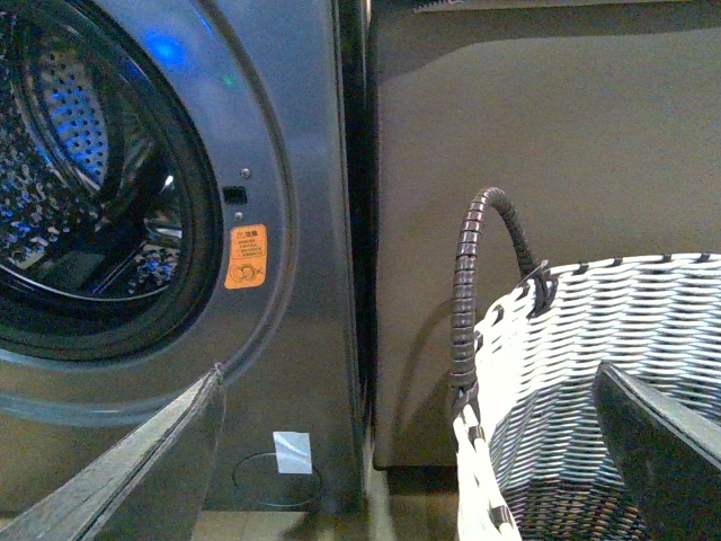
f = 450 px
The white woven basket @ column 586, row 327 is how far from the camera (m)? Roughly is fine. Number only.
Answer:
0.37
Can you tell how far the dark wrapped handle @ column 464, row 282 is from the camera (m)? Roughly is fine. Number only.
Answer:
0.22
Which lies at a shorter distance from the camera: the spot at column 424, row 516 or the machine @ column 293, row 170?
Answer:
machine @ column 293, row 170
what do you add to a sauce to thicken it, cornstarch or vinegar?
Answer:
cornstarch
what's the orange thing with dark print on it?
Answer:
It's a warning-style sticker on the metal front.
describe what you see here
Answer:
A gripper's two dark fingers reach toward a white woven basket with a dark handle, next to a metal front-loading washer or dryer with a round drum.
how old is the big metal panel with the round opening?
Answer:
can't tell from a photo
